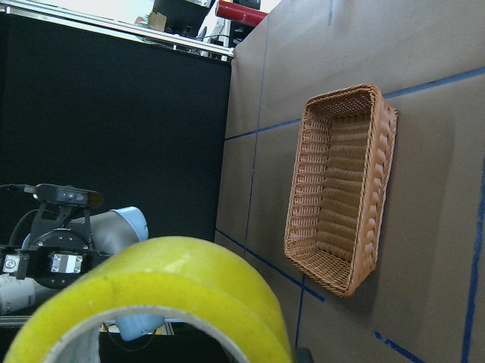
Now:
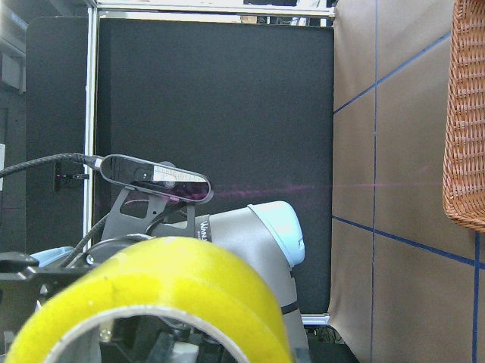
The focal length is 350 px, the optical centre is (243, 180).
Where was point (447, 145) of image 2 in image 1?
[290, 206]
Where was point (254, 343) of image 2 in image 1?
moved
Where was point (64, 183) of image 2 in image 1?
out of view
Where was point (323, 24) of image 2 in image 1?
[223, 59]
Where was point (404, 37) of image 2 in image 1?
[279, 104]
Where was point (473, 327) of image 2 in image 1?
[296, 329]
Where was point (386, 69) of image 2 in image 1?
[265, 123]
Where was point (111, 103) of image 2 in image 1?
[3, 102]
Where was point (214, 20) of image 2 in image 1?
[123, 38]
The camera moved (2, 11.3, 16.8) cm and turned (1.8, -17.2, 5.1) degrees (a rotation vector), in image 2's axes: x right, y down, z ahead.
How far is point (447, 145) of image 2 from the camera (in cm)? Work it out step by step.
In image 1: (290, 206)
Lens distortion: small
With the camera's turn undone = (290, 206) rotated by (-1.8, 17.2, -5.1) degrees = (408, 210)
Disparity in y = 210 - 145 = 65 px
Pixels from centre = 210 - 180 = 30 px
Depth = (focal length * move down - pixels from centre * move ahead) / disparity = (350 * 11.3 - 30 * 16.8) / 65 = (3955 - 504) / 65 = 3451 / 65 = 53.1 cm
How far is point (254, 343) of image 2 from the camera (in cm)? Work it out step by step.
In image 1: it moved, so can't triangulate
Depth by eye ~ 11.2 cm
